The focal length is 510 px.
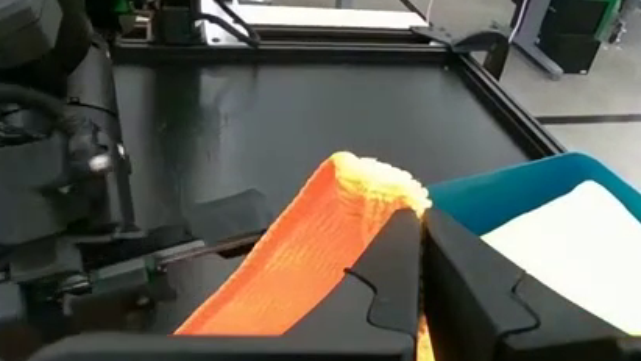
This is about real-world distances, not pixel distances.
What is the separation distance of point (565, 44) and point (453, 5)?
0.841 meters

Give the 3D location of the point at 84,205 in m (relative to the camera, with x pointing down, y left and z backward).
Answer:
(0.010, 0.095, -0.215)

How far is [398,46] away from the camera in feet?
2.171

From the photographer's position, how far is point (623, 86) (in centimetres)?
270.4

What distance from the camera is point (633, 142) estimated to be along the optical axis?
224.4 cm

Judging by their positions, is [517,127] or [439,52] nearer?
[517,127]

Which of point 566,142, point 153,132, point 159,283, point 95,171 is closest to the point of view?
point 95,171

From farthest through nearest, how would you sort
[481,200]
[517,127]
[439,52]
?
[439,52]
[517,127]
[481,200]

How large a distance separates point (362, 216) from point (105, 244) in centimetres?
15.3

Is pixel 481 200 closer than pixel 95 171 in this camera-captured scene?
No

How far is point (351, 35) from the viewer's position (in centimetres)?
66.8

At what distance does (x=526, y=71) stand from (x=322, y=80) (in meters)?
2.484

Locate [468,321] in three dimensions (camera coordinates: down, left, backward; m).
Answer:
(0.019, -0.021, -0.070)

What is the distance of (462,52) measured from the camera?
665 millimetres

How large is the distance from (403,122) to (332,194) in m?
0.433

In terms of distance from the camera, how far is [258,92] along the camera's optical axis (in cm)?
55.0

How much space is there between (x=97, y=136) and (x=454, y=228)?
0.578 ft

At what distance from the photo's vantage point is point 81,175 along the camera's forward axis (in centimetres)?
20.6

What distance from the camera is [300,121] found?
0.519 m

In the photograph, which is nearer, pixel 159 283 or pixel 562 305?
pixel 562 305

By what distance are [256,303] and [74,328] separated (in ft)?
0.425

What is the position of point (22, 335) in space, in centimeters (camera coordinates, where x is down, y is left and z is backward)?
(6.1, 11.8, -21.7)

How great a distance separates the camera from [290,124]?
0.512m
